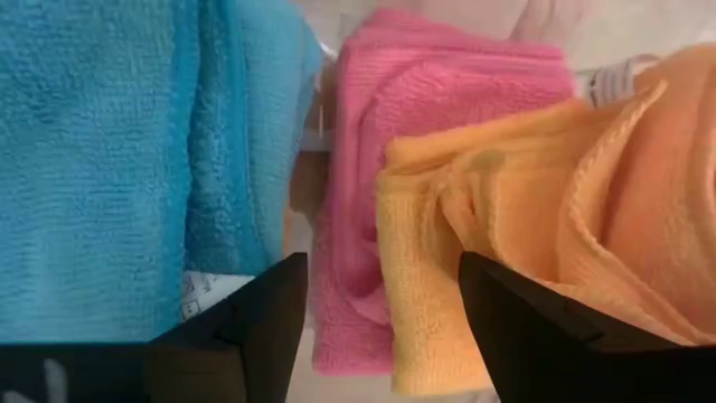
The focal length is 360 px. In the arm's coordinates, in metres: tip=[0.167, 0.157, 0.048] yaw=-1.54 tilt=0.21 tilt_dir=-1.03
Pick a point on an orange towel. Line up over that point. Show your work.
Orange towel: pixel (523, 189)
Going straight down, the gripper lands at: (382, 252)
Error right in the picture ≈ 0.042 m
Error up in the picture ≈ 0.021 m
Picture right, in the arm's axes = (cos(yaw), sin(yaw)) = (cos(-1.54), sin(-1.54)) = (0.031, -1.000)
Picture up, in the arm's axes = (-sin(yaw), cos(yaw)) = (1.000, 0.031)
Move = error right × picture right + error up × picture up = 0.042 × (0.031, -1.000) + 0.021 × (1.000, 0.031) = (0.022, -0.041) m
New position = tip + move = (0.167, 0.157) + (0.022, -0.041) = (0.189, 0.116) m
Distance to move = √(0.022² + (-0.041)²) = 0.047 m
Lined up before moving (within 0.02 m)? 0.047 ≥ 0.02, so no
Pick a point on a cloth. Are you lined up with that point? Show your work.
Cloth: pixel (431, 78)
Going straight down, the gripper lands at: (382, 252)
Error right in the picture ≈ 0.020 m
Error up in the picture ≈ 0.054 m
Picture right, in the arm's axes = (cos(yaw), sin(yaw)) = (cos(-1.54), sin(-1.54)) = (0.031, -1.000)
Picture up, in the arm's axes = (-sin(yaw), cos(yaw)) = (1.000, 0.031)
Move = error right × picture right + error up × picture up = 0.020 × (0.031, -1.000) + 0.054 × (1.000, 0.031) = (0.055, -0.018) m
New position = tip + move = (0.167, 0.157) + (0.055, -0.018) = (0.222, 0.139) m
Distance to move = √(0.055² + (-0.018)²) = 0.058 m
Lined up (within 0.02 m)? 0.058 ≥ 0.02, so no
